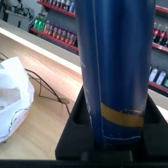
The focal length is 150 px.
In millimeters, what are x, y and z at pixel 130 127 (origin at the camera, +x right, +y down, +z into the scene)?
(21, 20, 66)

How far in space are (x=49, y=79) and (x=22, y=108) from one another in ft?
0.791

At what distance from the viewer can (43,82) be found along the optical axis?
0.615 metres

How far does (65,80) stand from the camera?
55.5 centimetres

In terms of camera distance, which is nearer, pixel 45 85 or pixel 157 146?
pixel 157 146

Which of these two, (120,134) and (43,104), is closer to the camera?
(120,134)

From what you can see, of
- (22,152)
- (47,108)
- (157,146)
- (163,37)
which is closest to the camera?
(157,146)

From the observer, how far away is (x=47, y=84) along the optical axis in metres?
0.597

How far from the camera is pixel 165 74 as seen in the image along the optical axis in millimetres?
1692

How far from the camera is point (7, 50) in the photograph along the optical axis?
69.5 centimetres

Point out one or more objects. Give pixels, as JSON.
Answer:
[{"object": "gold band", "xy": [122, 115]}]

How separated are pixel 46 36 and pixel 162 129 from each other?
2.094 meters

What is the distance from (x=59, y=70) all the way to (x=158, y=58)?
1.520 metres

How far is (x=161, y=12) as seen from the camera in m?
1.501

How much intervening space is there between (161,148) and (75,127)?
4.1cm

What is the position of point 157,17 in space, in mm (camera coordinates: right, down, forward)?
(834, -756, 1630)

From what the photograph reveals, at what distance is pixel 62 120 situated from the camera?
1.530 feet

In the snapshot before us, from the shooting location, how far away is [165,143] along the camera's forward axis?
6.5 cm
